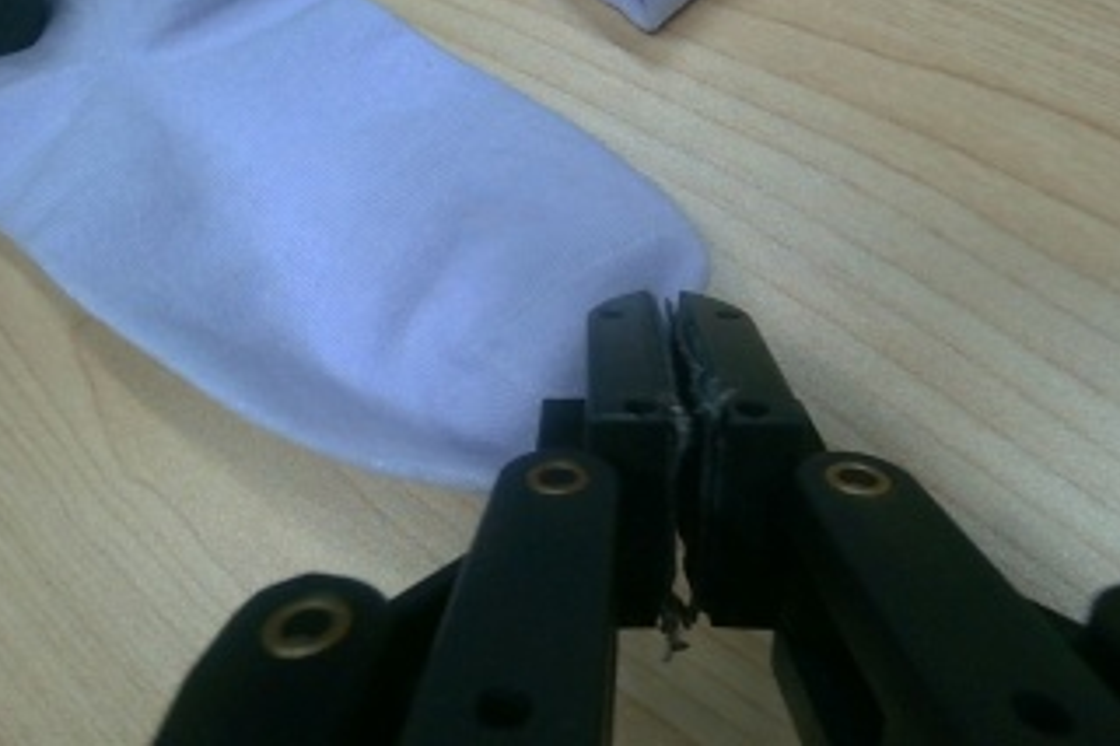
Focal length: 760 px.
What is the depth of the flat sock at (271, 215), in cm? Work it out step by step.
Real size ≈ 7.8 cm
Opposite edges: (172, 371), (397, 20)
Apparent size = √((397 - 172)² + (371 - 20)²) = 417 px
Distance = focal length · real size / apparent size = 760 · 7.8 / 417 = 14.2 cm
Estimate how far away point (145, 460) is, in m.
0.128
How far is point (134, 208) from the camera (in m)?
0.140
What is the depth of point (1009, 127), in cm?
12.7
